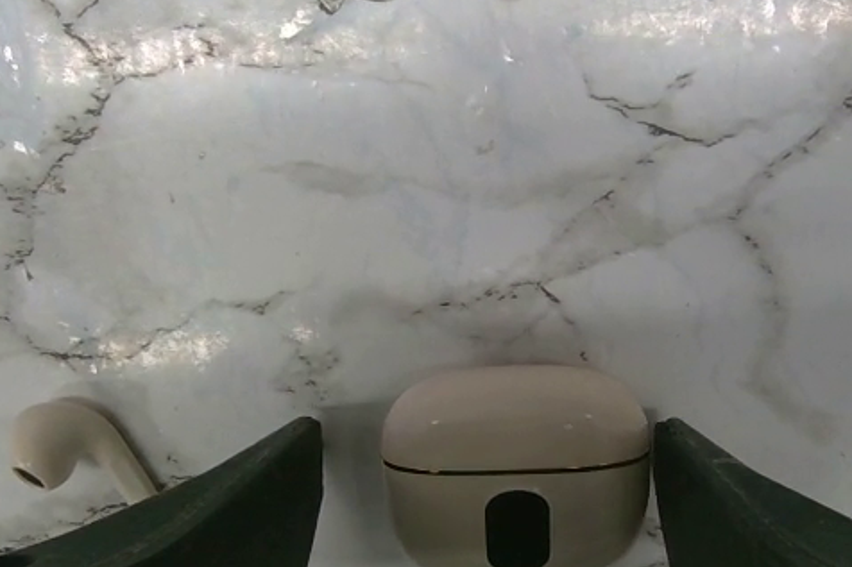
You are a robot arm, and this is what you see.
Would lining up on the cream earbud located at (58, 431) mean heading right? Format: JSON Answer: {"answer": false}
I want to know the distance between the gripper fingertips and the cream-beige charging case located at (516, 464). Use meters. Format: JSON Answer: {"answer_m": 0.020}
